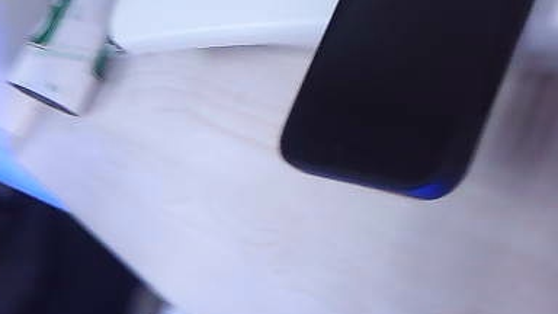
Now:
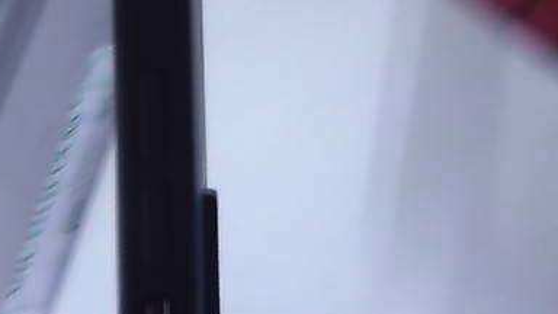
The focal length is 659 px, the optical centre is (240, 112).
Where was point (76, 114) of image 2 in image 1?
out of view
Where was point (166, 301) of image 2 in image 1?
moved
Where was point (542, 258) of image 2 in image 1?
out of view
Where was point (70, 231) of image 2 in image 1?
out of view
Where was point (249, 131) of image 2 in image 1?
out of view
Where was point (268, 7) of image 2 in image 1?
out of view
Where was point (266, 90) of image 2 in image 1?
out of view
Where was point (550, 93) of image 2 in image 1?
out of view
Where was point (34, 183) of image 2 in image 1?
out of view
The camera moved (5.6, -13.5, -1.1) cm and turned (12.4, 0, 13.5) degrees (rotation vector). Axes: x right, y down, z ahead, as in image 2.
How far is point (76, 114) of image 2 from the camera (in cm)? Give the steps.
Match in image 1: out of view, so can't triangulate
Depth ≈ 70.2 cm
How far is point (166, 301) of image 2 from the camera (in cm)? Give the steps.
Match in image 1: it moved, so can't triangulate
Depth ≈ 8.7 cm
